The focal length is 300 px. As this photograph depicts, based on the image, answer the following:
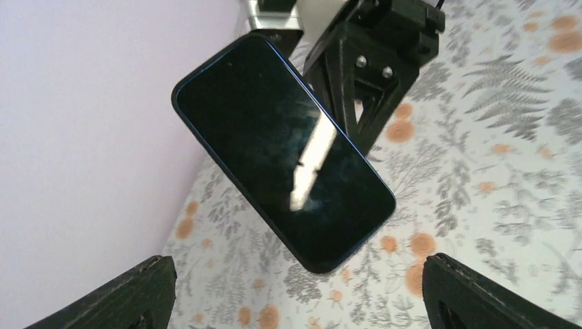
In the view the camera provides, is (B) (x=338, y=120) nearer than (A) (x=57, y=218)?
Yes

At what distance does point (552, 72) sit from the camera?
395mm

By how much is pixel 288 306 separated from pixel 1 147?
0.406m

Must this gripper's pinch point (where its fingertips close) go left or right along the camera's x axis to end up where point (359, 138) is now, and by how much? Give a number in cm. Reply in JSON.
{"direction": "right", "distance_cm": 4.3}

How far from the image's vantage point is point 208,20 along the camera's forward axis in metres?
0.630

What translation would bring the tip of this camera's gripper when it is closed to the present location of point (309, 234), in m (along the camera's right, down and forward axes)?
(0.009, 0.010, 0.091)

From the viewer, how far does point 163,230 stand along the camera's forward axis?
55.5 centimetres

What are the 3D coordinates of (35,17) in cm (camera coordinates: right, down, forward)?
(-33.1, -18.9, 38.0)

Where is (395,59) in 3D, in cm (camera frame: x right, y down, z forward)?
(7.2, -7.2, 20.5)

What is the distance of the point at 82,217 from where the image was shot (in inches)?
17.13

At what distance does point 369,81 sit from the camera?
0.707ft

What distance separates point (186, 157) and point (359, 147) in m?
0.471

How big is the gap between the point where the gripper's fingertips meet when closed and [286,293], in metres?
0.337

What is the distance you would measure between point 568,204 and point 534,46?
0.247 metres

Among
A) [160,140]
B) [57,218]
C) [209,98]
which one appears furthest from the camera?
[160,140]

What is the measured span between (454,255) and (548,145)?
0.578ft

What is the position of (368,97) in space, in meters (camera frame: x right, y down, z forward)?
(0.059, -0.051, 0.230)

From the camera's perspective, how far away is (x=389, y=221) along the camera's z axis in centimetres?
38.9

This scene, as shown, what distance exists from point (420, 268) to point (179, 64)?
534 mm

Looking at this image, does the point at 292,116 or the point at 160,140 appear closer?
the point at 292,116

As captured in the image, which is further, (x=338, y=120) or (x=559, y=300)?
(x=559, y=300)

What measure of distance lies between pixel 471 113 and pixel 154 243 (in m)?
0.563

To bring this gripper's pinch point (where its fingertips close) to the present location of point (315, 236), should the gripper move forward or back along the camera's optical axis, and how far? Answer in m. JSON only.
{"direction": "forward", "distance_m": 0.091}

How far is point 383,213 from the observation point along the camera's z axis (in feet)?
0.624

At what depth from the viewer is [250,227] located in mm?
483

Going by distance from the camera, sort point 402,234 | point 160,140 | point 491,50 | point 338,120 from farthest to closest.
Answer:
point 160,140
point 491,50
point 402,234
point 338,120

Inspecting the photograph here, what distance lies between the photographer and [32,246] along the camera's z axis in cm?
38.6
